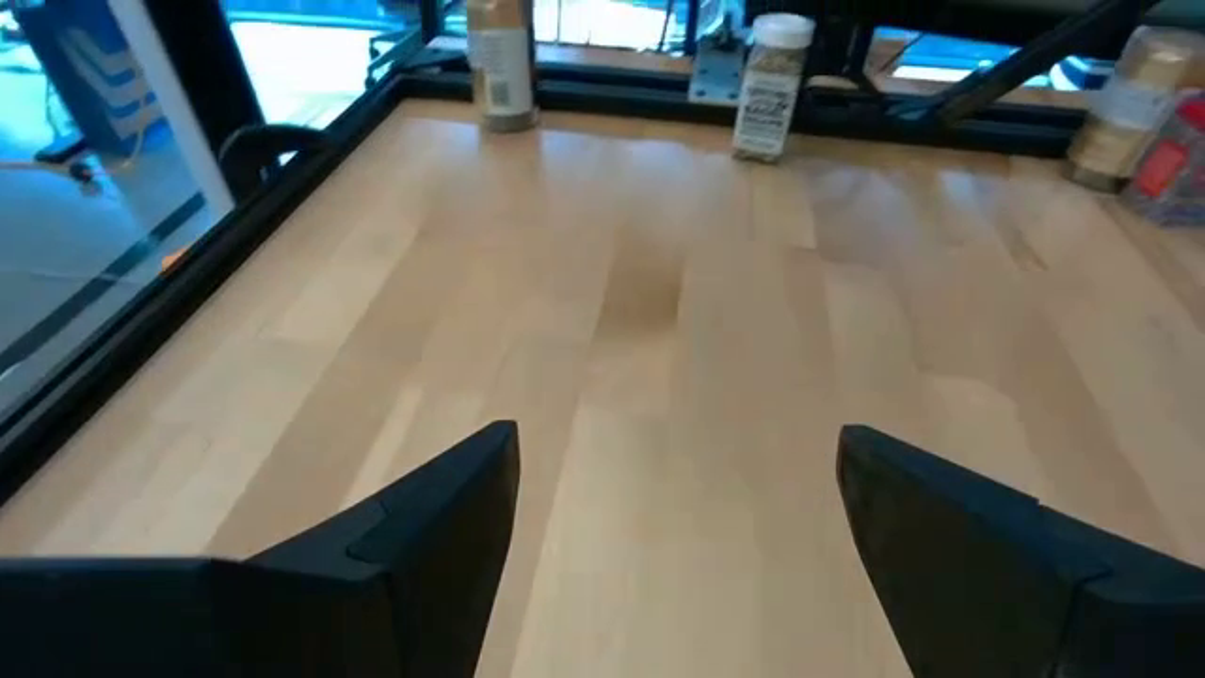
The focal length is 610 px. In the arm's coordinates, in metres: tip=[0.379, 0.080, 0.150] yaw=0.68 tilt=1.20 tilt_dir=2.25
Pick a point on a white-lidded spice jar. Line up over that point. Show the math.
White-lidded spice jar: at (784, 31)
Going straight down, the gripper lands: below the picture
Error right in the picture ≈ 0.121 m
Error up in the picture ≈ 0.431 m
Picture right, in the arm's axes = (cos(yaw), sin(yaw)) = (cos(0.68), sin(0.68)) = (0.778, 0.629)
Picture up, in the arm's axes = (-sin(yaw), cos(yaw)) = (-0.629, 0.778)
Move = error right × picture right + error up × picture up = 0.121 × (0.778, 0.629) + 0.431 × (-0.629, 0.778) = (-0.177, 0.411) m
Goal = tip + move = (0.379, 0.080) + (-0.177, 0.411) = (0.202, 0.491) m
Length of the move = √((-0.177)² + 0.411²) = 0.447 m
Lined up before the move (within 0.02 m)? 0.447 ≥ 0.02, so no
